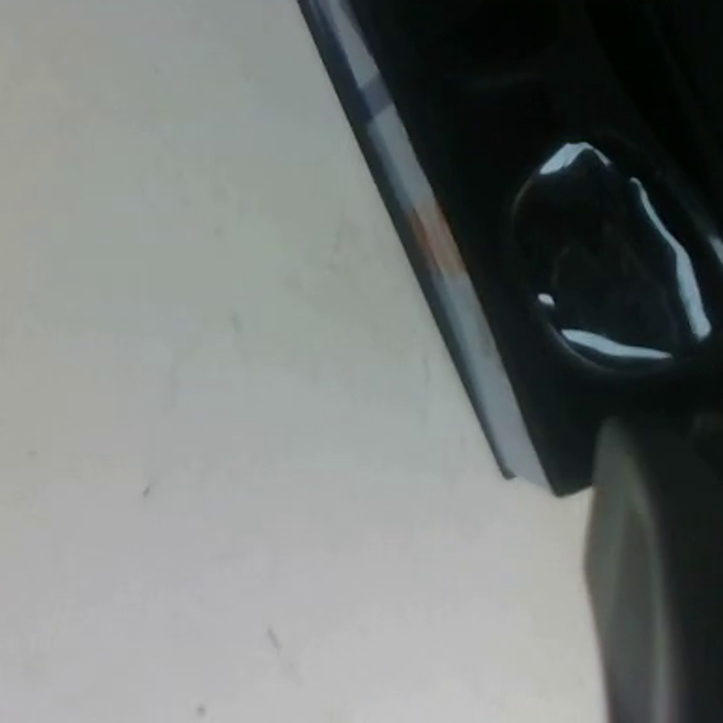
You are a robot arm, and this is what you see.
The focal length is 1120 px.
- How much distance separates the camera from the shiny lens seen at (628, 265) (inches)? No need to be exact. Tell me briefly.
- The shiny lens seen at (628, 265) is at a depth of 10 in.
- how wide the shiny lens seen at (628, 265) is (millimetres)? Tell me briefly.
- The shiny lens seen at (628, 265) is roughly 41 mm across.
